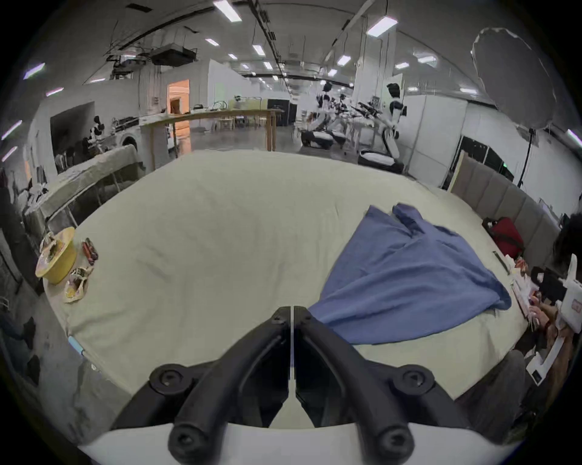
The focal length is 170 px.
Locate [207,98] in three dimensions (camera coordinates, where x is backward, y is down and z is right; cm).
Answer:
(-465.6, -502.9, -313.3)

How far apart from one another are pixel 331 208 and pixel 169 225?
430 mm

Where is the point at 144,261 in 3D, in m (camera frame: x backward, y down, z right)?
(-0.257, 0.055, -0.290)

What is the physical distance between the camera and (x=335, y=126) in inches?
167.82

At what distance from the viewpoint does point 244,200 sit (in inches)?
18.50

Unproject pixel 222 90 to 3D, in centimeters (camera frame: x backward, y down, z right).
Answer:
(-527.9, -608.3, -290.1)

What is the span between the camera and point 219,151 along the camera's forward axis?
95.8cm

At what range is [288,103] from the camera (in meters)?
6.409

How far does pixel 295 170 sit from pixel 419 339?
714 millimetres

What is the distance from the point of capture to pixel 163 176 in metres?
0.624

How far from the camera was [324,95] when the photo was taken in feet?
9.073

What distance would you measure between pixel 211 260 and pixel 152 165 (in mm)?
2440

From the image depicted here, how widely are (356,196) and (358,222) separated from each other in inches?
6.86

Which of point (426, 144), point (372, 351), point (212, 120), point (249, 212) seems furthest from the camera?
point (212, 120)

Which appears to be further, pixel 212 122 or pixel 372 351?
pixel 212 122

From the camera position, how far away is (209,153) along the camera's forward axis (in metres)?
0.914

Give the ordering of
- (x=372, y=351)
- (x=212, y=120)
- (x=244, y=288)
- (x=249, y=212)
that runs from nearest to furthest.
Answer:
1. (x=372, y=351)
2. (x=244, y=288)
3. (x=249, y=212)
4. (x=212, y=120)

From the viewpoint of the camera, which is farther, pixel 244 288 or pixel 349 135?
pixel 349 135

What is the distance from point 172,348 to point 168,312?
0.058m

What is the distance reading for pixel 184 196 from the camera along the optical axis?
472 millimetres

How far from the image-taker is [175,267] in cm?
26.0

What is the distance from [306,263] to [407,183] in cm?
96.4

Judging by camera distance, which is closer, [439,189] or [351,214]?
[351,214]
